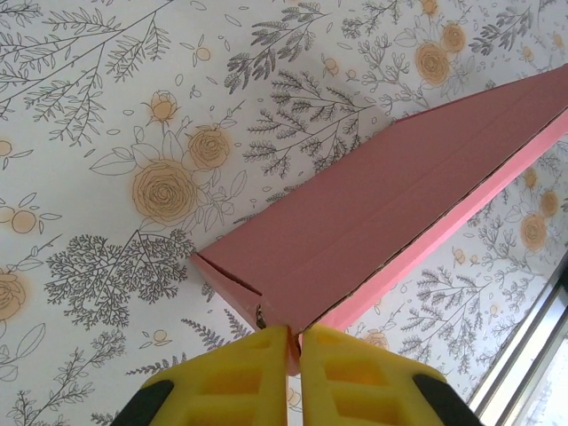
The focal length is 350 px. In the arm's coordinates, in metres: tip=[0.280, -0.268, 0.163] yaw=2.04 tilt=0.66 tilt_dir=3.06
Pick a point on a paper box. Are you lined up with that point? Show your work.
Paper box: at (326, 250)
Where the gripper would land if lowered vertically: (208, 286)
Offset right in the image ≈ 0.022 m
Offset up in the image ≈ 0.024 m
Image right, in the arm's axes = (cos(yaw), sin(yaw)) = (cos(2.04), sin(2.04)) = (-0.452, 0.892)
Image up, in the arm's axes = (-sin(yaw), cos(yaw)) = (-0.892, -0.452)
Move = offset right × image right + offset up × image up = 0.022 × (-0.452, 0.892) + 0.024 × (-0.892, -0.452) = (-0.031, 0.009) m
Target = tip + move = (0.280, -0.268) + (-0.031, 0.009) = (0.249, -0.259) m
Length of the move = √((-0.031)² + 0.009²) = 0.032 m
Lined up (within 0.02 m)? 0.032 ≥ 0.02, so no
